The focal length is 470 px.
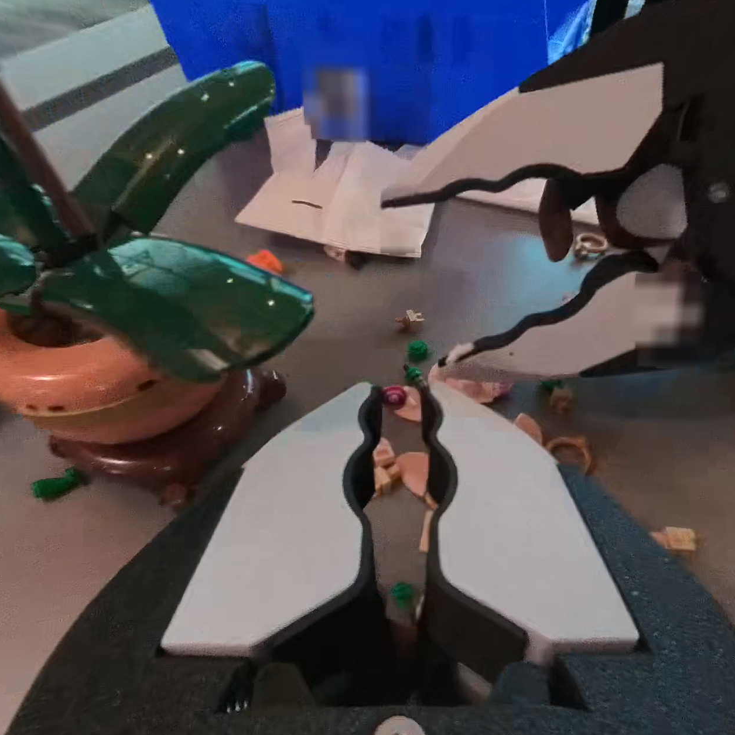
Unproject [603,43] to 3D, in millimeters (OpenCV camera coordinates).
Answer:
(69, -92, 143)

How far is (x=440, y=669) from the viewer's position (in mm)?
138

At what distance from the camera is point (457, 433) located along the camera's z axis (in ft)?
0.333

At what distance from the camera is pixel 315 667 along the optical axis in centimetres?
6.7

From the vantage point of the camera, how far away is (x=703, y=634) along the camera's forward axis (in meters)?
0.057

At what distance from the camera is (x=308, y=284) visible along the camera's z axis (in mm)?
277

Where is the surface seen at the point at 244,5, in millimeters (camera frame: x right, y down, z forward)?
(-79, -237, 354)

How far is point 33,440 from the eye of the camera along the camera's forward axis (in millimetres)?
217

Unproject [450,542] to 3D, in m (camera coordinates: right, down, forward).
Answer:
(0.014, 0.029, 0.074)

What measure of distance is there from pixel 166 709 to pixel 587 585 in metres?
0.059

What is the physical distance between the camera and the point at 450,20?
307 mm

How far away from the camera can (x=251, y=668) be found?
0.194ft

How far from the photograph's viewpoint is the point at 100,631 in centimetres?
6.4
